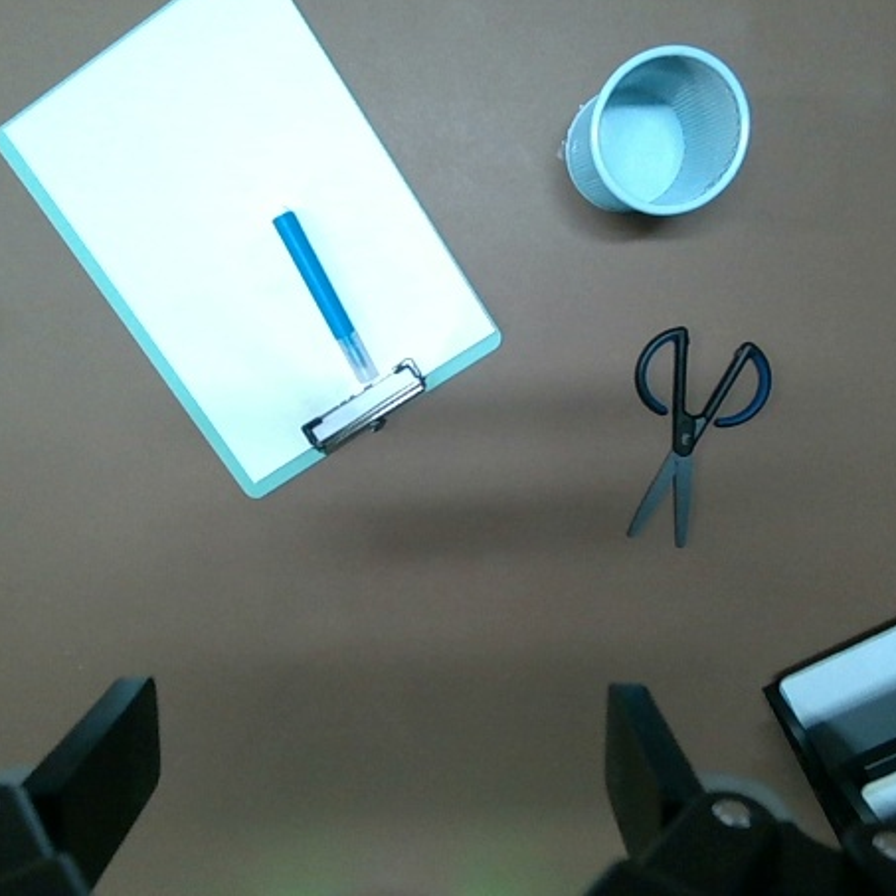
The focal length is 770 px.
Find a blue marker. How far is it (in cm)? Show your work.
Location: (287, 224)
Endpoints: (281, 214), (370, 380)
Span in pixels = sqrt((370 - 281)**2 + (380 - 214)**2) = 188 px
True span ~ 12.8 cm
Depth = focal length * true span / span in pixels = 770 * 12.8 / 188 = 52.4 cm
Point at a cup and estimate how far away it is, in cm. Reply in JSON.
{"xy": [657, 145], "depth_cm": 50.9}
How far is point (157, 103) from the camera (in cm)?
51.2
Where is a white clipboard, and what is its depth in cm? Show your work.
Location: (212, 123)
Endpoints: (121, 38), (356, 390)
Span in pixels = sqrt((356 - 121)**2 + (390 - 38)**2) = 423 px
True span ~ 28.1 cm
Depth = focal length * true span / span in pixels = 770 * 28.1 / 423 = 51.2 cm
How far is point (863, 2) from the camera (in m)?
0.497
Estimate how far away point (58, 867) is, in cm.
9.0
